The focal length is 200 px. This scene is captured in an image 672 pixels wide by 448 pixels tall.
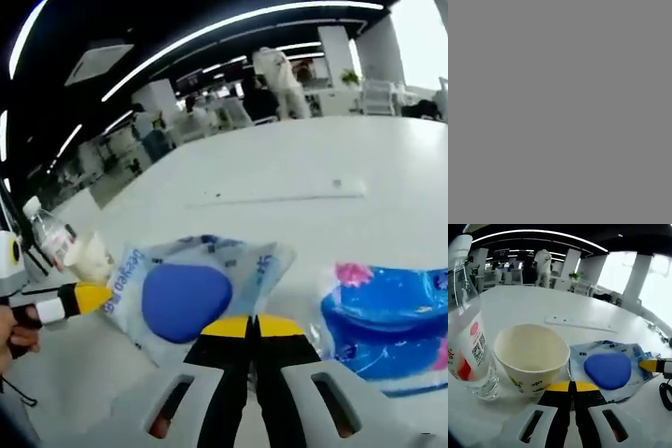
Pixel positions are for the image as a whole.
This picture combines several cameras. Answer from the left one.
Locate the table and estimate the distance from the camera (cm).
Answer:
[329, 159], 32.5 cm

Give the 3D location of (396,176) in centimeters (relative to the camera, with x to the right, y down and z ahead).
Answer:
(26.9, -8.0, 21.6)

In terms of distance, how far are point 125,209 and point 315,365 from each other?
0.54m

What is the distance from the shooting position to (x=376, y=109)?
1761mm

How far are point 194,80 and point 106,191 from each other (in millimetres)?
3042

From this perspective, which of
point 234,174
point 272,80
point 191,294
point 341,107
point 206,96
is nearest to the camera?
point 191,294

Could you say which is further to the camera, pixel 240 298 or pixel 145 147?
pixel 145 147

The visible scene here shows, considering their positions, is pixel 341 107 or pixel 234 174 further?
pixel 341 107

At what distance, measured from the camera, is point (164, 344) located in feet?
0.49

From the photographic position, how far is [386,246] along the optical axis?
14.4cm

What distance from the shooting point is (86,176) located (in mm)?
4127

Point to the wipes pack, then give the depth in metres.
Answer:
(185, 294), 0.164 metres

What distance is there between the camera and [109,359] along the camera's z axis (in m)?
0.15

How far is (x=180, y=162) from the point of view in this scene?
676 millimetres

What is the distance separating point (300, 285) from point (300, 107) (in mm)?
2500

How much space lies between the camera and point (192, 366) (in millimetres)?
61

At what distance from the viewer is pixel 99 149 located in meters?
4.32

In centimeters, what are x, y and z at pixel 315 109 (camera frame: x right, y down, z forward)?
(123.2, -162.8, 221.7)

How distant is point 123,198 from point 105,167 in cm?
515.2
